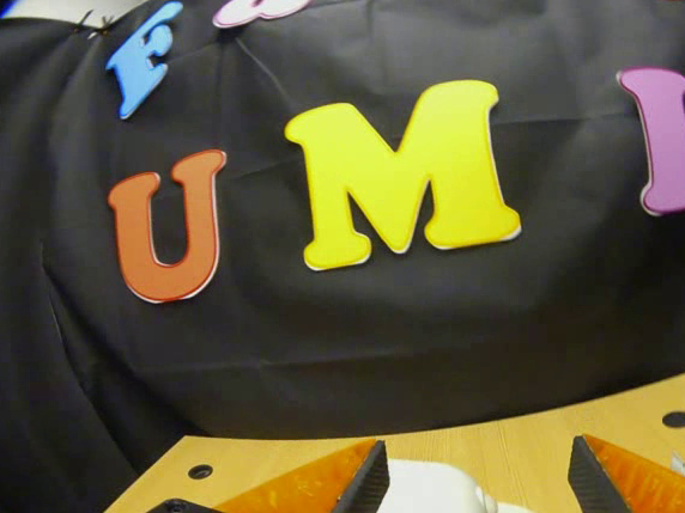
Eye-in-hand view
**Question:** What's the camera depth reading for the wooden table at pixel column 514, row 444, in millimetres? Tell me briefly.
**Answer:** Close to 476mm.

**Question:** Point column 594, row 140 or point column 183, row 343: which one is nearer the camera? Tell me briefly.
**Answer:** Point column 594, row 140 is closest.

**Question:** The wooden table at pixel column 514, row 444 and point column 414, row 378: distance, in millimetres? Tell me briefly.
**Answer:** Around 204mm, point to point.

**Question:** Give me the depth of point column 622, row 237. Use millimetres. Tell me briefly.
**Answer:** I'd estimate 495mm.

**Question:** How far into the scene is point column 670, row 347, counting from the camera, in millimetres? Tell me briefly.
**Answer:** 485mm, roughly.

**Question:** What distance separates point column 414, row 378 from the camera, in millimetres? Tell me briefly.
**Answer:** Estimated at 598mm.

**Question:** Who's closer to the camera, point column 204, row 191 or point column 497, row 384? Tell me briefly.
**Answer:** Point column 497, row 384 is in front.

